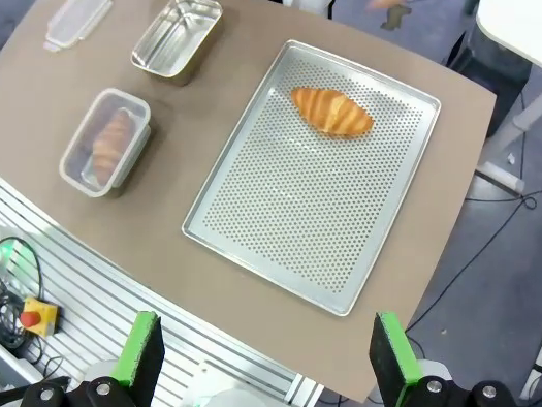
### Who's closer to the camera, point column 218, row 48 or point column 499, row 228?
point column 218, row 48

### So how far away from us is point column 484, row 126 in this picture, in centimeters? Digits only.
59.5

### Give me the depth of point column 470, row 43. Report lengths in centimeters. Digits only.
112.1

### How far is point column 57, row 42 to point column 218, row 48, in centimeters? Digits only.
43.5

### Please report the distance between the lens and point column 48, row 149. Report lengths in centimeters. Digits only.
70.5

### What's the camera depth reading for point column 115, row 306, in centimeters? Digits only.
76.0

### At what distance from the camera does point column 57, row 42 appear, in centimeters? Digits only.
76.0

